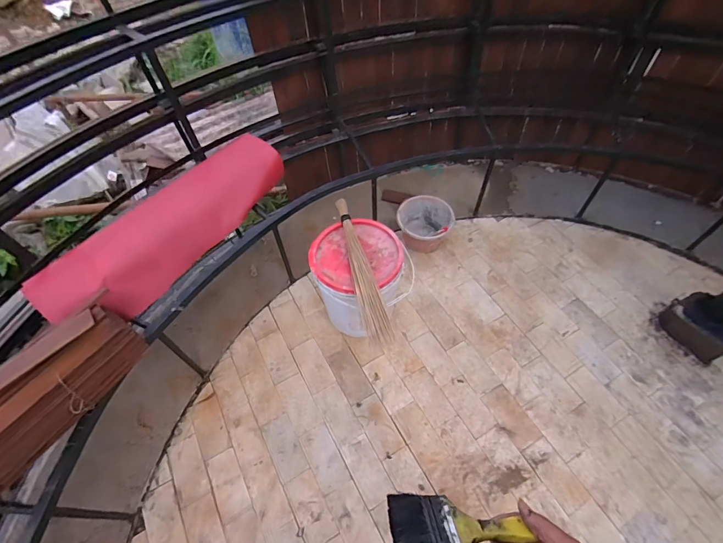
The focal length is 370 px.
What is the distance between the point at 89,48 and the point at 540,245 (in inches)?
74.31

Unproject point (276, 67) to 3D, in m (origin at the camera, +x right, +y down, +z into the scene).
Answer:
(-0.361, -0.860, 1.580)

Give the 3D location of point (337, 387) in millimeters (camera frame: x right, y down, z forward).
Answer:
(-90, 427, 1382)

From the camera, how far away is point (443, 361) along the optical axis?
142.0 cm

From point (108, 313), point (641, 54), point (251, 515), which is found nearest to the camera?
point (108, 313)

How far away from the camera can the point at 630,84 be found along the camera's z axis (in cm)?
196.2

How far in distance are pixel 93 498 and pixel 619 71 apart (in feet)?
9.490

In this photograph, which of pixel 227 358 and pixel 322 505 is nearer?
pixel 322 505

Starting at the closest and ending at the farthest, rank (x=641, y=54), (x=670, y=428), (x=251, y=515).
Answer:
(x=251, y=515) < (x=670, y=428) < (x=641, y=54)

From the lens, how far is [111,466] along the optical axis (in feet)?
4.045

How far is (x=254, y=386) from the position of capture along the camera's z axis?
4.565 ft

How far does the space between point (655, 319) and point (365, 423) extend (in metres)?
1.268

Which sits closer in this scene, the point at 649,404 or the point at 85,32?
the point at 85,32

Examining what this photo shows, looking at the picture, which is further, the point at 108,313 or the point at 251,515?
the point at 251,515

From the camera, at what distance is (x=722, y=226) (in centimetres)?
201.3

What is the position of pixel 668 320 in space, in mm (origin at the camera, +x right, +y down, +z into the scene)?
(1231, 195, 1501)

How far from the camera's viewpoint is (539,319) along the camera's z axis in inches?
61.71

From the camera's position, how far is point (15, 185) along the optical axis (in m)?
1.141

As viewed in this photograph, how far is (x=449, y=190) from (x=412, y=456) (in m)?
1.356

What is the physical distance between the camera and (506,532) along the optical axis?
41.2 cm

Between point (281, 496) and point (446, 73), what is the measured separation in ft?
6.380

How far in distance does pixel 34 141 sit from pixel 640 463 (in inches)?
117.45

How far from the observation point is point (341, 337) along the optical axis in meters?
1.497
